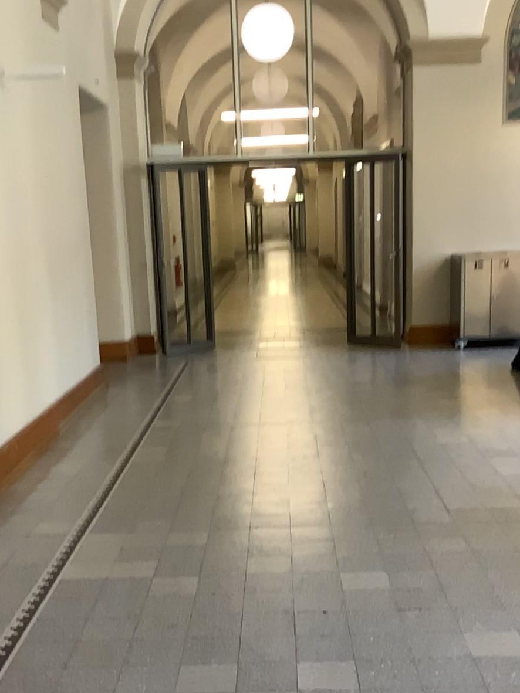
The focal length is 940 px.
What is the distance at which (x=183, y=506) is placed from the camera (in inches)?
193

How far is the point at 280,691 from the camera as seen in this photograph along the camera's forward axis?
2.98 meters

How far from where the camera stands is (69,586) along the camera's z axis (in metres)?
3.92

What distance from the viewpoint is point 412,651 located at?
10.6 ft

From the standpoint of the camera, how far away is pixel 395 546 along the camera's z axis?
14.0 ft

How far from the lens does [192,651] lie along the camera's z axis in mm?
3283
